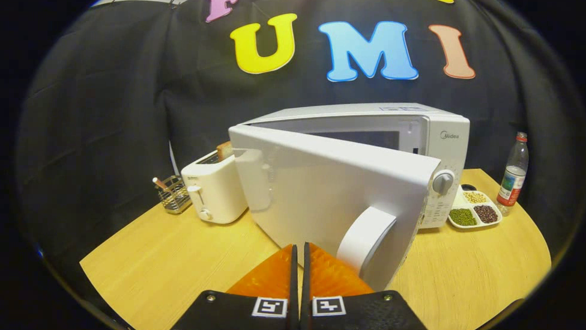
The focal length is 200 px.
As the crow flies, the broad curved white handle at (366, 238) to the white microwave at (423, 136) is twenty centimetres.
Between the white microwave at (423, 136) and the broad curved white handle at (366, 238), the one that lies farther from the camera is the white microwave.
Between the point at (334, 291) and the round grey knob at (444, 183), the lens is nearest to the point at (334, 291).
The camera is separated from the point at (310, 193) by eighteen centimetres.
